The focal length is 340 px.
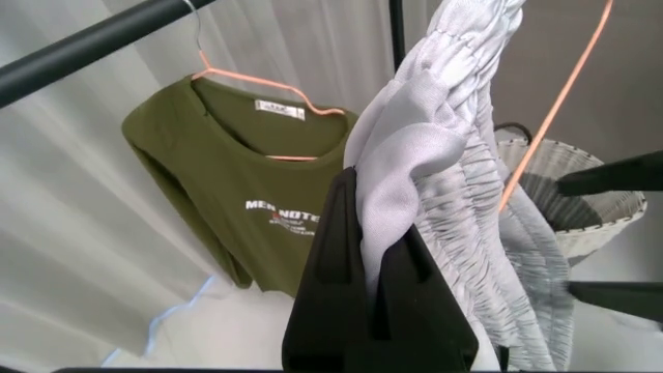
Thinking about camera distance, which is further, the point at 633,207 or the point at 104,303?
the point at 104,303

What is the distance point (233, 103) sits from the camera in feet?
1.420

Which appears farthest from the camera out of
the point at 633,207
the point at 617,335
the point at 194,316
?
the point at 194,316

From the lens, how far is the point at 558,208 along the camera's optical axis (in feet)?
3.627

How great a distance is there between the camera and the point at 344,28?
1.106 meters

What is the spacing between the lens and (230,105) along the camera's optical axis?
0.437 m

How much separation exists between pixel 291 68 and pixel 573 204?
0.981 metres

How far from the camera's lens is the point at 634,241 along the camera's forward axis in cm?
123.2

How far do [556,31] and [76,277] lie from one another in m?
1.953

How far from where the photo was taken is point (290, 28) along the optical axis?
1004 millimetres

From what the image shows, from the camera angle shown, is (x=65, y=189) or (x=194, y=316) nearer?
(x=65, y=189)

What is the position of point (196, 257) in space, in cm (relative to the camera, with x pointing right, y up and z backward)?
(-52.3, -27.2, -132.6)

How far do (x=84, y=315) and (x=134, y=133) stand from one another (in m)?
0.924

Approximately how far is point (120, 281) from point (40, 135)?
0.596m

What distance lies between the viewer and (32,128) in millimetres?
774

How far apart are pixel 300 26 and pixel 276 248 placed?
2.298ft

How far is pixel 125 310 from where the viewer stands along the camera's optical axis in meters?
1.246

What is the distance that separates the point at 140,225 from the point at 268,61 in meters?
0.671

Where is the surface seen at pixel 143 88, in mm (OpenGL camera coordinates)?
(-486, 262, -877)

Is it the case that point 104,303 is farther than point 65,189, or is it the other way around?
point 104,303

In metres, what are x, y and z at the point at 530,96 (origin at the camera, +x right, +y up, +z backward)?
(0.946, 0.430, -1.574)

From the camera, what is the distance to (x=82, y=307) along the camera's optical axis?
108.3 centimetres

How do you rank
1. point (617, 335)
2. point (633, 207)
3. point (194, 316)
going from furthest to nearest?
point (194, 316), point (617, 335), point (633, 207)
